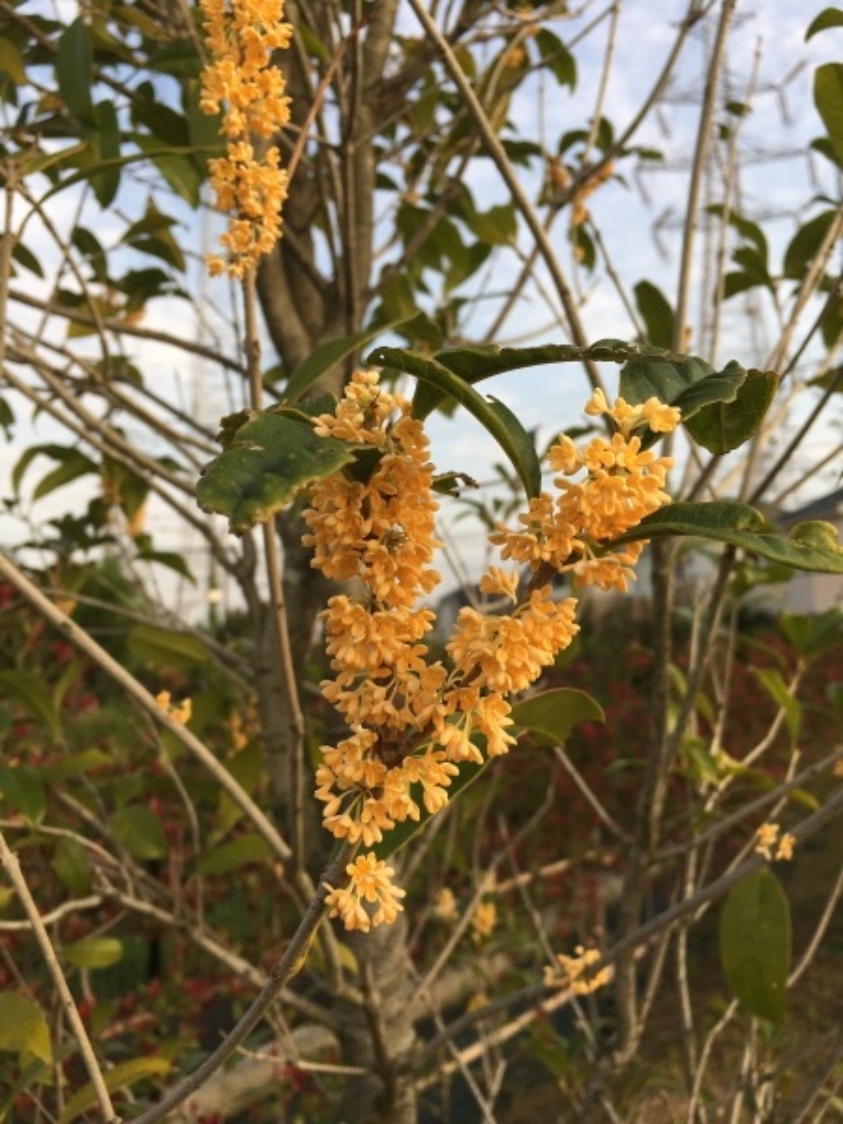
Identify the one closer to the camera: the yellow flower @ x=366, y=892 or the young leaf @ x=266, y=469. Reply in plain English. Weighing the yellow flower @ x=366, y=892 against the young leaf @ x=266, y=469 for camera distance, the nearer is the young leaf.
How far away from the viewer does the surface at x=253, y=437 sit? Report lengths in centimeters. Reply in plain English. The surface at x=253, y=437 is at a depth of 37.0 cm.
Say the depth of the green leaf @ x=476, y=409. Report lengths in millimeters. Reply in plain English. The camera sees the green leaf @ x=476, y=409 at a depth of 401 mm.
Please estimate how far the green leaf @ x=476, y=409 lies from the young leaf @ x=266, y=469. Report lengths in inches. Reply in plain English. The estimated distance from the young leaf @ x=266, y=469 to the green leaf @ x=476, y=409 is 2.7 in.
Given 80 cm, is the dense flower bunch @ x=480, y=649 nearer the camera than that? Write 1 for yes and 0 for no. 1
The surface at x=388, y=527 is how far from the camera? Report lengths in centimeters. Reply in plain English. The surface at x=388, y=527 lies at roughly 39.9 cm from the camera.
